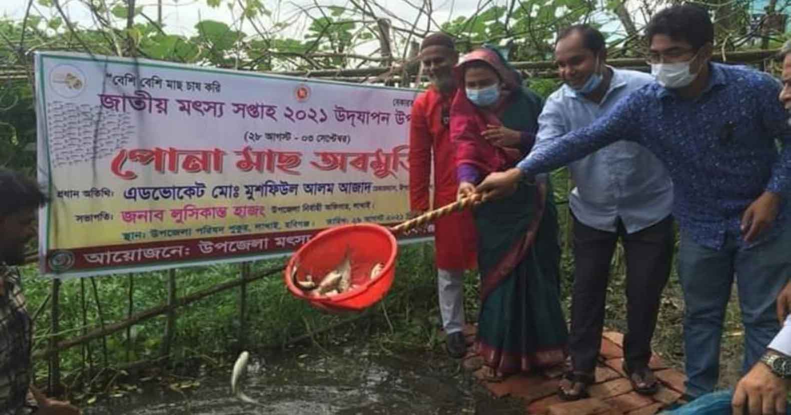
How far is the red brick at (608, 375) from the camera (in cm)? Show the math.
Opposite edges: (595, 377), (619, 375)
Real span ≈ 12.6 cm
Apparent span = √((619 - 595)² + (377 - 375)²) = 24 px
Focal length ≈ 700 px
Distance from the camera = focal length × real span / apparent span = 700 × 12.6 / 24 = 367.5 cm
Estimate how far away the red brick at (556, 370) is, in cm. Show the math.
Opposite edges: (543, 374), (569, 368)
Real span ≈ 13.2 cm
Apparent span = √((569 - 543)² + (374 - 368)²) = 27 px
Distance from the camera = focal length × real span / apparent span = 700 × 13.2 / 27 = 342.2 cm
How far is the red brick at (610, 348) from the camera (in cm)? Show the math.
Opposite edges: (600, 350), (622, 350)
Real span ≈ 12.1 cm
Apparent span = 622 - 600 = 22 px
Distance from the camera = focal length × real span / apparent span = 700 × 12.1 / 22 = 385.0 cm
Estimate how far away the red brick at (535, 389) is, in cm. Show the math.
Opposite edges: (515, 389), (557, 389)
Real span ≈ 21.2 cm
Apparent span = 557 - 515 = 42 px
Distance from the camera = focal length × real span / apparent span = 700 × 21.2 / 42 = 353.3 cm
